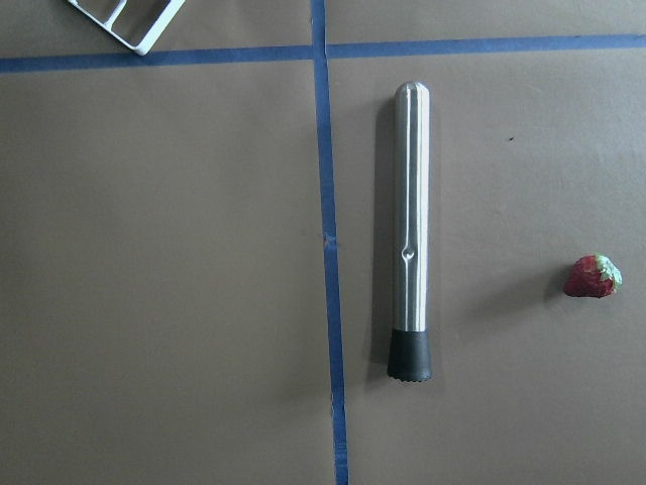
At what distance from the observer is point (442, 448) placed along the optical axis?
0.364 meters

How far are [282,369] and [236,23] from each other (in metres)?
0.251

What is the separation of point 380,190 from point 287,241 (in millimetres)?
78

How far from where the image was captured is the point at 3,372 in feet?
1.119

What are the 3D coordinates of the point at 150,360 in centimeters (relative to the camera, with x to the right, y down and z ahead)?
(-12.7, 8.5, 34.6)

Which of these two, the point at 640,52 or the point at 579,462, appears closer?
the point at 640,52

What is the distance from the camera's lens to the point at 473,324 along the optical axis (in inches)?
14.03

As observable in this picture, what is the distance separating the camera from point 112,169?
0.333 m

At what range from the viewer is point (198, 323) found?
34.6cm

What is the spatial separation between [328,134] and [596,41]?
0.208 meters

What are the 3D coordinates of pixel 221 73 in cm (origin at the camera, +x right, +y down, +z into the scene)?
(-7.2, -12.1, 33.1)

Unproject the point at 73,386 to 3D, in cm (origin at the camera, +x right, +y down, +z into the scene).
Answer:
(-18.4, 10.4, 34.5)

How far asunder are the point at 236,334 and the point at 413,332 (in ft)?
0.423

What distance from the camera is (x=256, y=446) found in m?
0.356

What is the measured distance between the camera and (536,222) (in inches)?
13.85

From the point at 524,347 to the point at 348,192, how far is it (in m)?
0.180

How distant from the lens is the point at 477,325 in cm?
35.7

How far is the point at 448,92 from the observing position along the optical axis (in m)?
0.340

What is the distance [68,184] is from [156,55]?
0.110 m

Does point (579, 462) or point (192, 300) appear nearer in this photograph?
point (192, 300)

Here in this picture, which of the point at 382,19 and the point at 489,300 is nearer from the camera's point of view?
the point at 382,19
